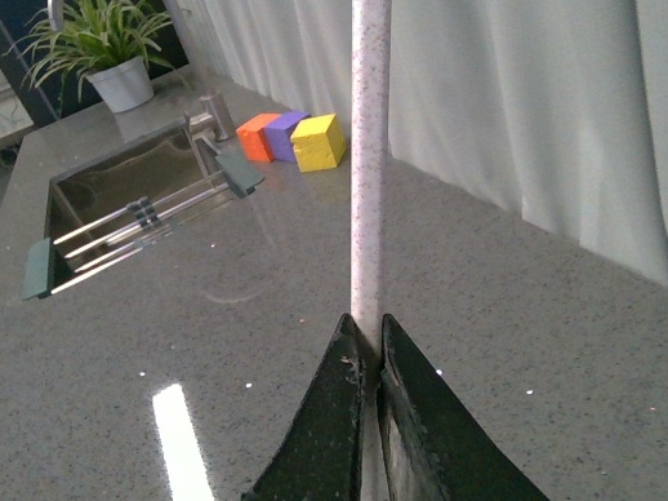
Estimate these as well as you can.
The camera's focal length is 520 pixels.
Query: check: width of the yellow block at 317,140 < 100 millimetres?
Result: Yes
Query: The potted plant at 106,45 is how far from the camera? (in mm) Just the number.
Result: 1317
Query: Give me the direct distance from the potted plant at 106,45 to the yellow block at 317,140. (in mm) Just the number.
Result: 861
